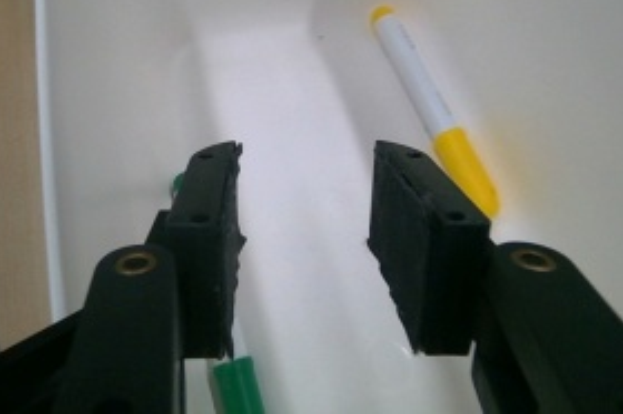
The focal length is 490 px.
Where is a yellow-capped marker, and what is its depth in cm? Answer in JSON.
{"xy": [455, 152], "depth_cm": 24.1}
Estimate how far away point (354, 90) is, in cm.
27.2
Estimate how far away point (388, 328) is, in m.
0.218
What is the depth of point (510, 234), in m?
0.234
